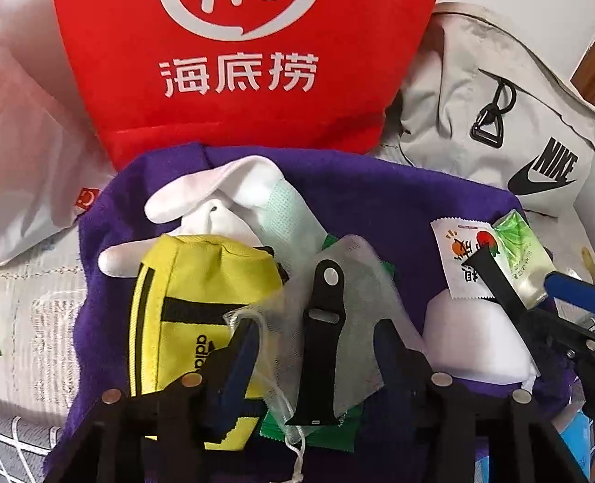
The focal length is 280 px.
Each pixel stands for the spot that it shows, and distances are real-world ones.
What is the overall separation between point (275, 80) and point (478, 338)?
200 millimetres

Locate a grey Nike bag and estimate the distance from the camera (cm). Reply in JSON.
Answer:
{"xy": [505, 127], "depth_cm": 18.2}

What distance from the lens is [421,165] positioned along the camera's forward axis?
24.0cm

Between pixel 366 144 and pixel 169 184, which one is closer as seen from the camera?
pixel 169 184

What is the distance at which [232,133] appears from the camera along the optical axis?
18.7 centimetres

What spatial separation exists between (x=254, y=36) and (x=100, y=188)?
0.561 ft

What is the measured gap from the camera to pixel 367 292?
0.163m

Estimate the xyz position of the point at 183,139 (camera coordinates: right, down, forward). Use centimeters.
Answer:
(-8.3, -7.4, 18.3)

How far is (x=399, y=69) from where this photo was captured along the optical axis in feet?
0.507

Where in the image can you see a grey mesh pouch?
(358,302)

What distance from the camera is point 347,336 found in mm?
152

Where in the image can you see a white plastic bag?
[8, 155]

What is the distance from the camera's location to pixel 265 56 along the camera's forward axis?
139 millimetres

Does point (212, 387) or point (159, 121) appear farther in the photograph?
point (159, 121)

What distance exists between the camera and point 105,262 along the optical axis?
123mm

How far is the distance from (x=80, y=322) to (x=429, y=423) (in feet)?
0.556

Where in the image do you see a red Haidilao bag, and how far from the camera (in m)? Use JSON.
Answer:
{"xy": [247, 40], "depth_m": 0.128}

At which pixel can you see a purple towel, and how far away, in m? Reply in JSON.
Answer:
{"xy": [367, 191], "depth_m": 0.208}

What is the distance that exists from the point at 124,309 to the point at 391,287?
6.31 inches

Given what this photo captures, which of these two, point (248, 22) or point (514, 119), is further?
point (514, 119)

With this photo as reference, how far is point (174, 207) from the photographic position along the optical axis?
154mm

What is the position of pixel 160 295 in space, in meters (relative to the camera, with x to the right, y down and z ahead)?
(-0.056, 0.021, 0.105)
